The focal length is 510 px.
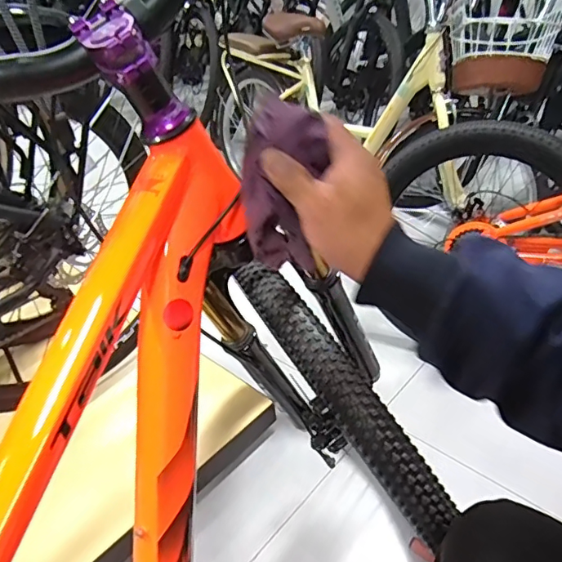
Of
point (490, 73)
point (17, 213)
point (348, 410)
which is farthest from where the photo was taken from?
point (490, 73)

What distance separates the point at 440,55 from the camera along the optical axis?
4.293ft

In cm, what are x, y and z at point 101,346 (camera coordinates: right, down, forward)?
(-12.3, 4.5, 35.2)

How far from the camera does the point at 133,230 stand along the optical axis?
389 millimetres

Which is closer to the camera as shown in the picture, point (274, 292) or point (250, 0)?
point (274, 292)

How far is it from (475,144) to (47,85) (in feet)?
2.993

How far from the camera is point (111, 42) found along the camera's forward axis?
1.135ft

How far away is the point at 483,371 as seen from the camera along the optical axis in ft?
1.194

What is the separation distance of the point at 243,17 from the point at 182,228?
2258mm

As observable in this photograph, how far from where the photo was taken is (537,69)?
1.240 metres

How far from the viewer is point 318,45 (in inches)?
75.46

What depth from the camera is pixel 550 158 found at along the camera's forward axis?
102.5 cm

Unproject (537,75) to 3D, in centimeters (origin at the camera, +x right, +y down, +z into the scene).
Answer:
(63.1, -50.4, 125.5)

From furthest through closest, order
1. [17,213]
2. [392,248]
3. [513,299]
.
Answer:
1. [17,213]
2. [392,248]
3. [513,299]

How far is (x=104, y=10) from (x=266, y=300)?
1.078 feet

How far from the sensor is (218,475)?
42.07 inches

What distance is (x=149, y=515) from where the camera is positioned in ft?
1.385

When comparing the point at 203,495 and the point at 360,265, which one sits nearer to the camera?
the point at 360,265

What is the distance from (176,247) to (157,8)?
182 mm

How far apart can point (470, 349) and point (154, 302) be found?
0.788ft

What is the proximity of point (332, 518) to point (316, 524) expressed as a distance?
0.031 meters

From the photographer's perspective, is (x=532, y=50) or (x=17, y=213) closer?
(x=17, y=213)

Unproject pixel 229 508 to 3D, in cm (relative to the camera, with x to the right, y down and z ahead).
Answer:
(-11.2, 49.3, 110.8)
